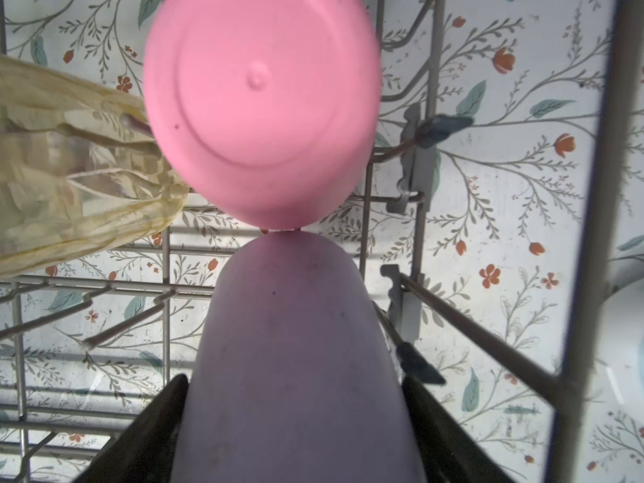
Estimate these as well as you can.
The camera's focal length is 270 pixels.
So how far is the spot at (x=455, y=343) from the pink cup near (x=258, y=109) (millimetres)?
233 millimetres.

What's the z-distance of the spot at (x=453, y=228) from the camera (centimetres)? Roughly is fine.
22 centimetres.

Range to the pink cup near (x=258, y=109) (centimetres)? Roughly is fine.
6 centimetres.

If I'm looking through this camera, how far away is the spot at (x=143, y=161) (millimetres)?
118 millimetres.

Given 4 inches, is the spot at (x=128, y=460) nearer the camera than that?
Yes.

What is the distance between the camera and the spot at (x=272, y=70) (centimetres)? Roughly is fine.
6 centimetres.

